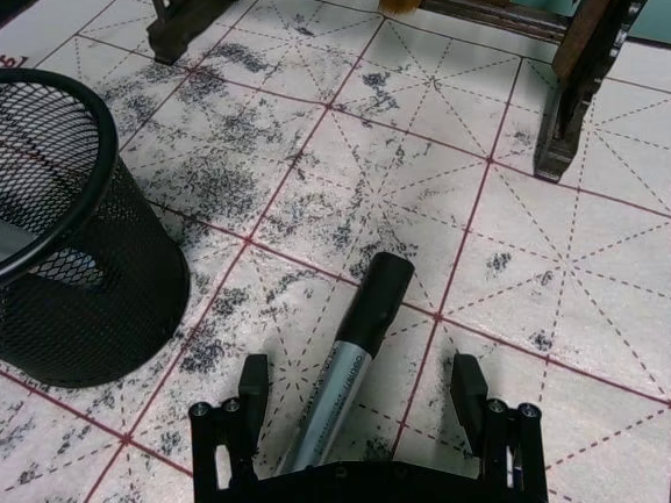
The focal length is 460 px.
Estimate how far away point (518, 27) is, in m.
0.236
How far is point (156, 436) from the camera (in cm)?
18.1
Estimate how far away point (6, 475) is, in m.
0.173
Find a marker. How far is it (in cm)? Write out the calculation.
Position in the image: (345, 364)
Opposite edges: (329, 361), (365, 378)
Size in pixels = sqrt((365 - 329)^2 + (378 - 361)^2) = 40 px
True size: about 1.6 cm
Distance = focal length * true size / size in pixels = 460 * 1.6 / 40 = 18.4 cm
